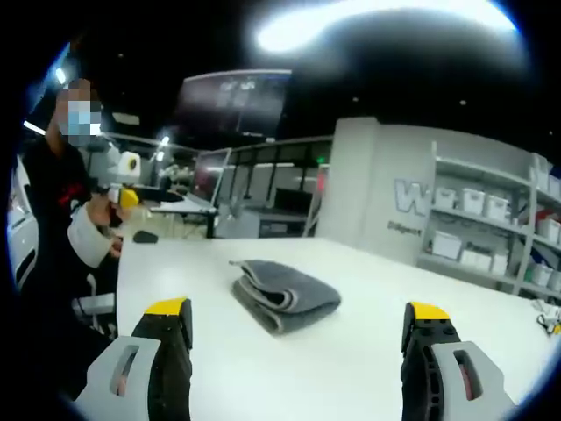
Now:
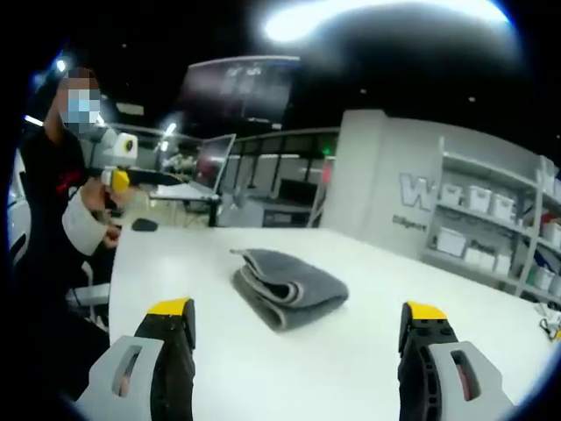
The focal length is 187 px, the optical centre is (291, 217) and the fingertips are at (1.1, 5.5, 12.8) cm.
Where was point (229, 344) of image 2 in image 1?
[229, 348]
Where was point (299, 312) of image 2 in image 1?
[294, 317]
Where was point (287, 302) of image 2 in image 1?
[283, 308]
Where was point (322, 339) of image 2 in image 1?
[316, 342]
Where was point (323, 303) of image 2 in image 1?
[315, 309]
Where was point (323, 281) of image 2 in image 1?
[316, 289]
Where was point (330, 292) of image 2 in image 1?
[323, 299]
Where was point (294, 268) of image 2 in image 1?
[289, 277]
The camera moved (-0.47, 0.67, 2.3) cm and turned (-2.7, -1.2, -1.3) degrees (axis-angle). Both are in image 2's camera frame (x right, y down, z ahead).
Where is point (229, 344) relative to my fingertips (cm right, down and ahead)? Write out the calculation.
Same point in image 1: (229, 348)
Lens distortion: too large to triangulate
Depth: about 19.6 cm
Right of the camera: about -8.3 cm
Down from the camera: about 16.8 cm
From the fingertips = (right, down, depth) - fingertips = (-8.3, 16.8, 19.6) - (1.1, 5.5, 12.8) = (-9.4, 11.3, 6.8) cm
Between the fingers? no
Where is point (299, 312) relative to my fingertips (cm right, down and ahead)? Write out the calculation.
Same point in image 1: (294, 317)
Lens distortion: small
Corrected for the turn = (294, 317) rotated by (2.7, 1.2, 1.3) degrees = (296, 306)
Disparity in y = 306 - 312 = -6 px, too small to triangulate
Depth: about 28.2 cm
Right of the camera: about 1.3 cm
Down from the camera: about 15.8 cm
From the fingertips = (right, down, depth) - fingertips = (1.3, 15.8, 28.2) - (1.1, 5.5, 12.8) = (0.2, 10.3, 15.4) cm
Between the fingers? no
